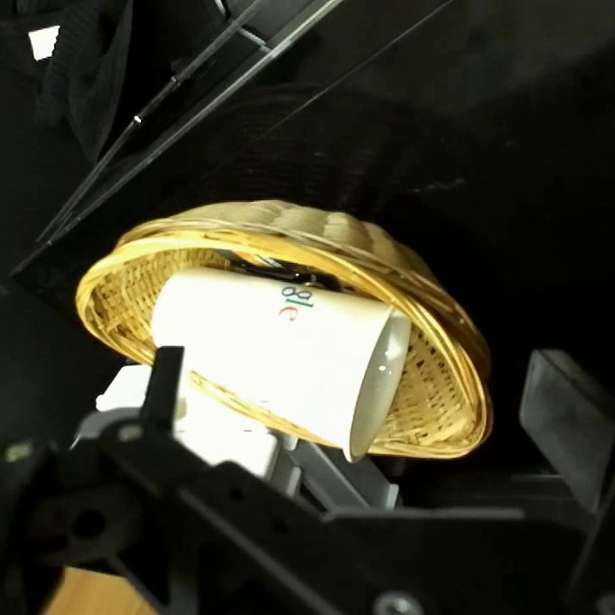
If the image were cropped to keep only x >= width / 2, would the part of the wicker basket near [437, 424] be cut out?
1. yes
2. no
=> 2
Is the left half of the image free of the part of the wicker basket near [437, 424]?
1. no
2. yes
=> 2
